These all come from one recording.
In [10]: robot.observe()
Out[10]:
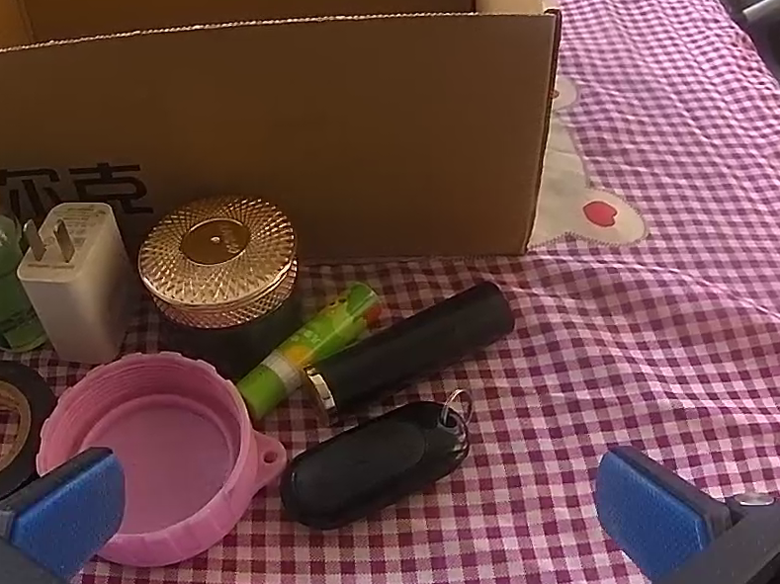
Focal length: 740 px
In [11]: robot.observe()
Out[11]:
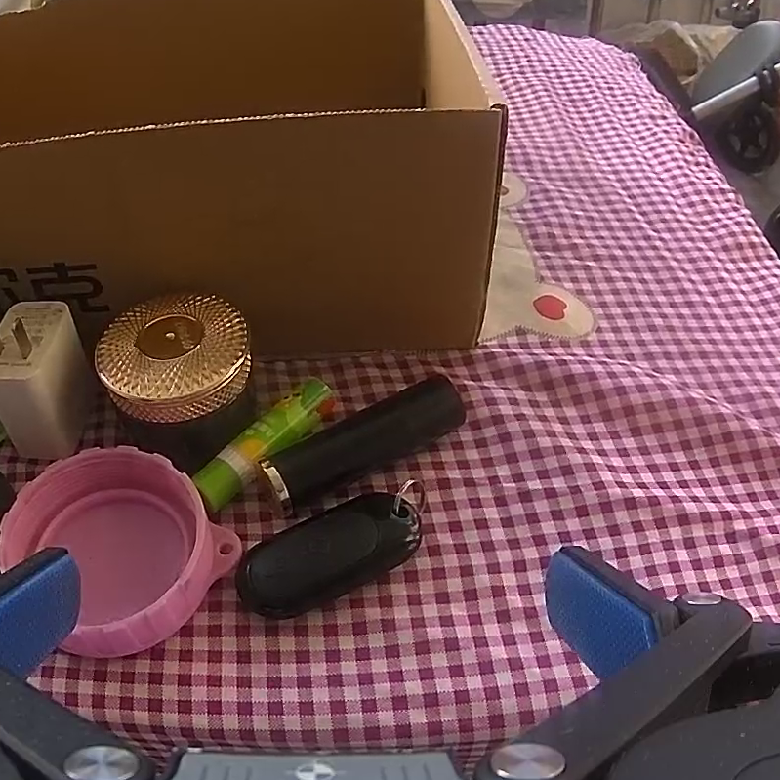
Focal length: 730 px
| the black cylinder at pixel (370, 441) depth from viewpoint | 247 millimetres. |
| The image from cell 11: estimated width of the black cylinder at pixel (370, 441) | 21 millimetres. |
